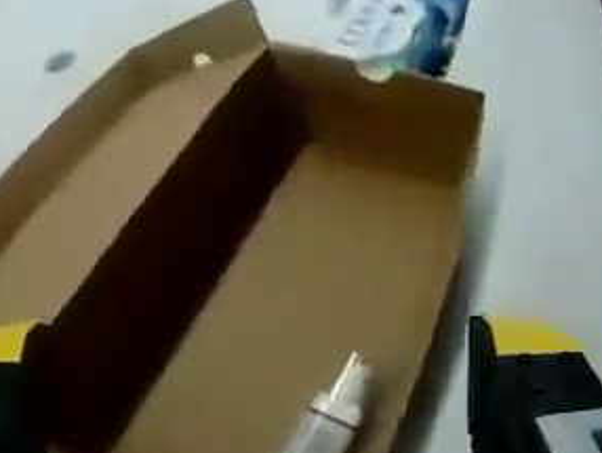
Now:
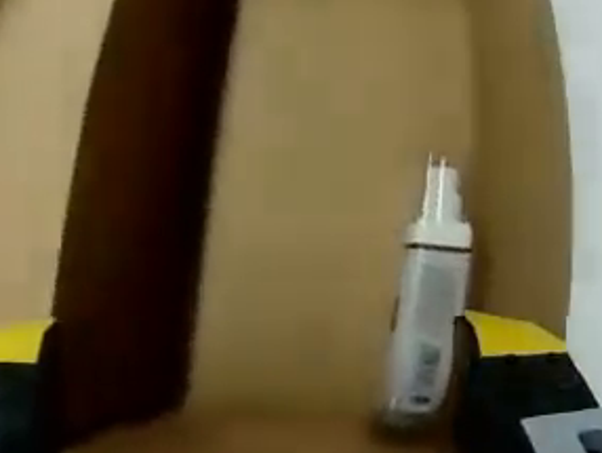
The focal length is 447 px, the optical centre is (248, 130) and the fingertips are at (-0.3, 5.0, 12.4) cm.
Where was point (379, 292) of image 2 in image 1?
[280, 440]
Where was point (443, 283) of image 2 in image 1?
[323, 445]
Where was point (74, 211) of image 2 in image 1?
[75, 304]
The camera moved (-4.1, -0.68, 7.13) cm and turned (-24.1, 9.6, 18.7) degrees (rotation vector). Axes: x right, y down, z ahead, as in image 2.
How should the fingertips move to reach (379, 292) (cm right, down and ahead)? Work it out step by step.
Match in image 1: (280, 440)
Lens distortion: too large to triangulate
Estimated depth ~ 18.7 cm
Right of the camera ~ 6.0 cm
Down from the camera ~ 7.3 cm
Offset = (right, down, depth) - fingertips = (6.0, 7.3, 18.7) - (-0.3, 5.0, 12.4) = (6.3, 2.3, 6.3) cm
Between the fingers? no
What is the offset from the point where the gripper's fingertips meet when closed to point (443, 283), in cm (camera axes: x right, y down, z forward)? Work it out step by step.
Match in image 1: (323, 445)
Lens distortion: too large to triangulate
Estimated depth ~ 16.0 cm
Right of the camera ~ 7.8 cm
Down from the camera ~ 6.1 cm
Offset = (right, down, depth) - fingertips = (7.8, 6.1, 16.0) - (-0.3, 5.0, 12.4) = (8.1, 1.1, 3.6) cm
Between the fingers? no
